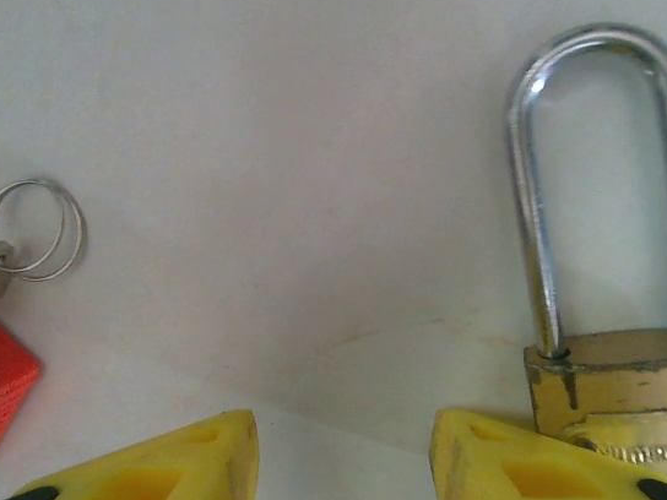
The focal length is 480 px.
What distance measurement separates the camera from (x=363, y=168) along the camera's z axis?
8.5 centimetres

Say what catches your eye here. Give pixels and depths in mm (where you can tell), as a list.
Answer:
- brass padlock [638, 396]: 73 mm
- ring [34, 231]

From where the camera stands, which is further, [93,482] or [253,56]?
[253,56]

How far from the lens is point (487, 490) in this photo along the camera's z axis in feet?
0.205

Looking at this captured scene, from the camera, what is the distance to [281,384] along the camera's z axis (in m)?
0.100

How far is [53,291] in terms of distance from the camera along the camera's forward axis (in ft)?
0.370

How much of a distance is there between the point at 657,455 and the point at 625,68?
60 millimetres

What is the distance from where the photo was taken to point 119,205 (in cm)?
10.2

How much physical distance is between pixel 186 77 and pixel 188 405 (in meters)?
0.070

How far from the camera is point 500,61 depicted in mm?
75

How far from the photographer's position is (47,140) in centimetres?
10.4

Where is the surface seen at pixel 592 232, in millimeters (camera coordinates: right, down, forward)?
(42, -3, 77)

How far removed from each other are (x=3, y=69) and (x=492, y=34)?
3.91 inches

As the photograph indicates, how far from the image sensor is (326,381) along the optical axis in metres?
0.097

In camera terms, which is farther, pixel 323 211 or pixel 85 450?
pixel 85 450

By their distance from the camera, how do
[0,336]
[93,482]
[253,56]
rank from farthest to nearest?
[0,336], [253,56], [93,482]

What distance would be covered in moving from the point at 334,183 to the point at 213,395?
5.5cm

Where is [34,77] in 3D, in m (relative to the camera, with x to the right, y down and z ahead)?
(-0.063, -0.036, 0.101)
